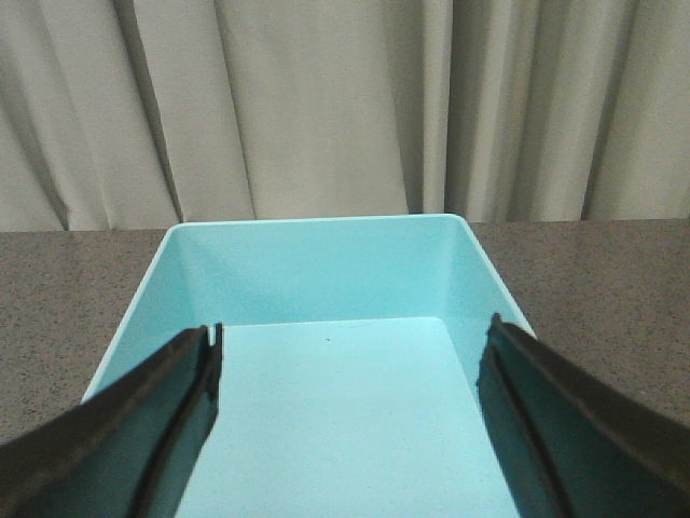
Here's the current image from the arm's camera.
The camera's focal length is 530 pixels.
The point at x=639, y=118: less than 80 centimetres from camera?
yes

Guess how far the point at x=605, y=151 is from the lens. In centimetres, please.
66.1

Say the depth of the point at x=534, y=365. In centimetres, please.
9.0

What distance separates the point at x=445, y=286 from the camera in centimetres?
45.7

